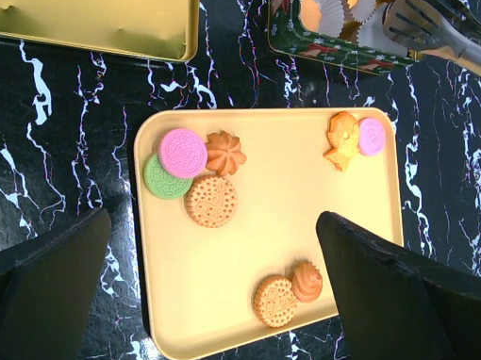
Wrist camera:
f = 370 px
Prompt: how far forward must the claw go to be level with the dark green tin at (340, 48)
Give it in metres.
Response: 0.249 metres.

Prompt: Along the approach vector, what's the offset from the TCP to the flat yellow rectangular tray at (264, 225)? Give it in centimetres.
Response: 11.6 centimetres.

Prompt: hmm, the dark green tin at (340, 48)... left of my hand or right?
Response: Right.

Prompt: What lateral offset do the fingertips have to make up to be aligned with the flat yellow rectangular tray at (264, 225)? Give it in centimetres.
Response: Right 4.7 centimetres.

